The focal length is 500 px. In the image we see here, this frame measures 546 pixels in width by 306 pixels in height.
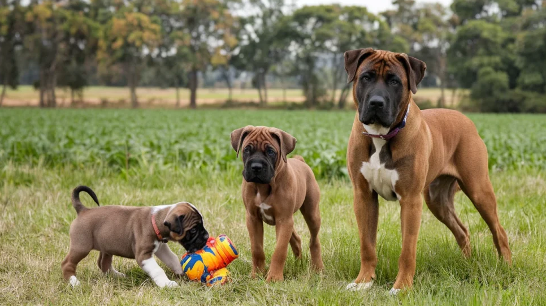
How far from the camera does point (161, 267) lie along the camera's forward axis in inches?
196

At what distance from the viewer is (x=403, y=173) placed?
3.98 m

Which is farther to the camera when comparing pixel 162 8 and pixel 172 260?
pixel 162 8

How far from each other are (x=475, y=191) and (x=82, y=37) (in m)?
64.6

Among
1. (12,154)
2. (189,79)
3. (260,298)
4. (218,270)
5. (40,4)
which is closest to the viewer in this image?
(260,298)

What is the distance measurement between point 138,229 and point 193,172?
16.2 ft

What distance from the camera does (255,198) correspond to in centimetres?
436

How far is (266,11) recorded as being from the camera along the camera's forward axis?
231 ft

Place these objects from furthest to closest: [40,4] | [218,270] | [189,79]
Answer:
[189,79]
[40,4]
[218,270]

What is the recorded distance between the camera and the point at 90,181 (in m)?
8.71

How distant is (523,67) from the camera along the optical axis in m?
57.0

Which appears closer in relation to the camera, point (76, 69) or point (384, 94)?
point (384, 94)

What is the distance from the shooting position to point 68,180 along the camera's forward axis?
8.74 meters

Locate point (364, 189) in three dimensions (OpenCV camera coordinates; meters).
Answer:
(0.79, 0.31, 4.28)

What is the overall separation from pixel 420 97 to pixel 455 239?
2520 inches

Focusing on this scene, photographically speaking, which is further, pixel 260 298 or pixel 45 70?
pixel 45 70

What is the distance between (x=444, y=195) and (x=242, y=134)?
2.32m

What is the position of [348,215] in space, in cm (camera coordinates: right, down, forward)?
(102, 84, 667)

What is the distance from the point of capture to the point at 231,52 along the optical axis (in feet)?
227

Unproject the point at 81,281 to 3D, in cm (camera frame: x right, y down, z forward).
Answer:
(-173, 115, 445)

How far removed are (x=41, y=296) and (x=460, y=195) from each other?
6382 mm

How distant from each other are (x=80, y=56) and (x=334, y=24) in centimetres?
3235

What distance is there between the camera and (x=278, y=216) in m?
4.32
